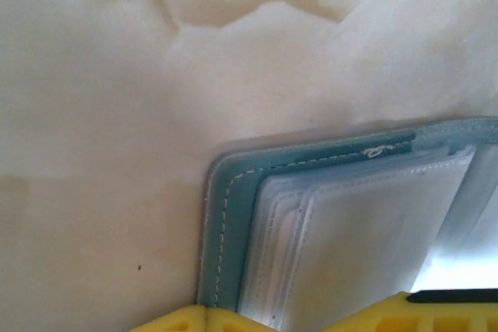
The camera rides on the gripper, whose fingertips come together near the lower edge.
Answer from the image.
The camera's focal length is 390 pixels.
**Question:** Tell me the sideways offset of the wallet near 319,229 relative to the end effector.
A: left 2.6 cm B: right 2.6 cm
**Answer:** B

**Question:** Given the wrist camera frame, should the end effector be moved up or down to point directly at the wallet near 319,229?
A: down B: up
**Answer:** B

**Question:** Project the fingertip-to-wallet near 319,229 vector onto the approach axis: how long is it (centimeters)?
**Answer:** 0.6 cm

